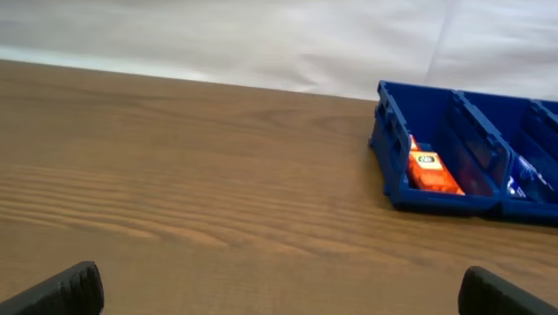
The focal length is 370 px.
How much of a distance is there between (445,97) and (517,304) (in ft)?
1.437

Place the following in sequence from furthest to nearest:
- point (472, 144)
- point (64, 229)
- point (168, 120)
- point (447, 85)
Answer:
1. point (447, 85)
2. point (168, 120)
3. point (472, 144)
4. point (64, 229)

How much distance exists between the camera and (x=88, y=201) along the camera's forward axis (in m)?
0.351

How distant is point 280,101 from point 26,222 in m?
0.372

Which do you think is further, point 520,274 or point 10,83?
point 10,83

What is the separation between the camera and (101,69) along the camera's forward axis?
61.4 cm

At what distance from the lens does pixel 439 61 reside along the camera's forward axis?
0.564 m

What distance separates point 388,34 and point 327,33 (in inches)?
3.52

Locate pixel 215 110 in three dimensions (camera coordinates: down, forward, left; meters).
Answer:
(-0.068, 0.535, 0.092)

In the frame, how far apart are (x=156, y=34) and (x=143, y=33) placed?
2.0 cm

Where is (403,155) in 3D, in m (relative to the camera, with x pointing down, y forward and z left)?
(-0.002, 0.366, -0.122)

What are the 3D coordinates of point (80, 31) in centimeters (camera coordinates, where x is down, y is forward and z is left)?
(-20.2, 58.3, 31.8)

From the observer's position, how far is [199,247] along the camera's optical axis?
1.041ft

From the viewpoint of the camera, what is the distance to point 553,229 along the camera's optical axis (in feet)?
1.259

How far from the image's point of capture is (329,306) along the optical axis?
284 millimetres

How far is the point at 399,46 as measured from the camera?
55.5 cm

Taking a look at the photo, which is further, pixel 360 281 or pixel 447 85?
pixel 447 85

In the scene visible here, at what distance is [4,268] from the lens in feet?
0.916

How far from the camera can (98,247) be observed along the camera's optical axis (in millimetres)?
306

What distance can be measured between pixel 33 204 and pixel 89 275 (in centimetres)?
30.4

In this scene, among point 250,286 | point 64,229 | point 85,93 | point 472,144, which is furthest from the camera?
point 85,93

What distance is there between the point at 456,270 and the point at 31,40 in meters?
0.690

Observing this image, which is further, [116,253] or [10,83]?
[10,83]
